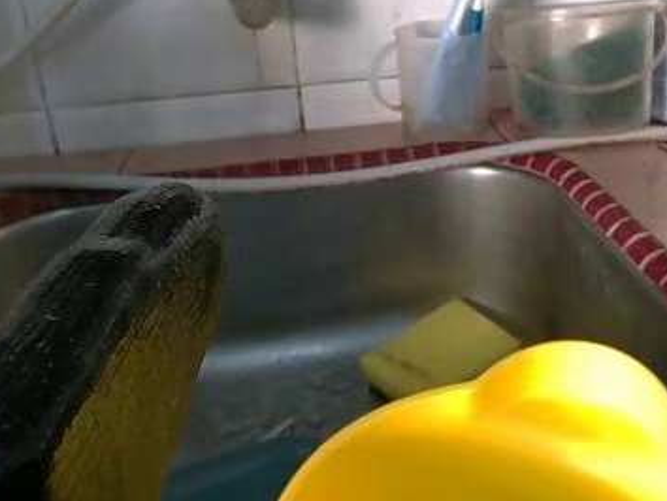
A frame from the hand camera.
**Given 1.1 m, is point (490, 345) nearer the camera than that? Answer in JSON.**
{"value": true}

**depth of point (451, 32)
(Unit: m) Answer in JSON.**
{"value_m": 0.528}

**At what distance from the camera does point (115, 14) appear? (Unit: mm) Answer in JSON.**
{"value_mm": 568}

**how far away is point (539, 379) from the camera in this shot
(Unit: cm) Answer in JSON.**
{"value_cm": 21.0}

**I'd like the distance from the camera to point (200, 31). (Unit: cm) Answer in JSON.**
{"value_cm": 57.9}

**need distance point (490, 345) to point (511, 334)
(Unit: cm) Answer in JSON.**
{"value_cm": 2.1}

